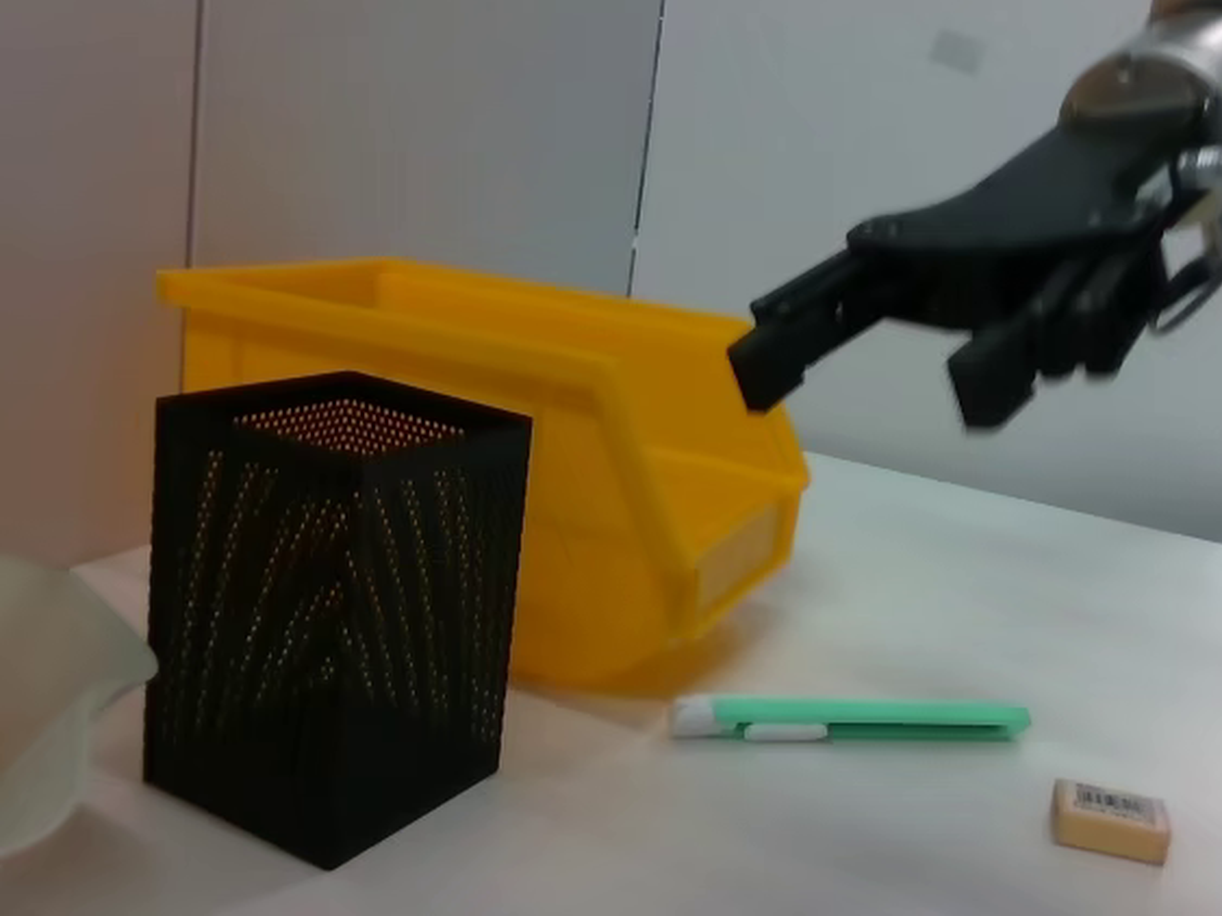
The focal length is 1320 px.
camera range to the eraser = 15.4 inches
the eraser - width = 0.8 inches
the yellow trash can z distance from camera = 17.3 inches
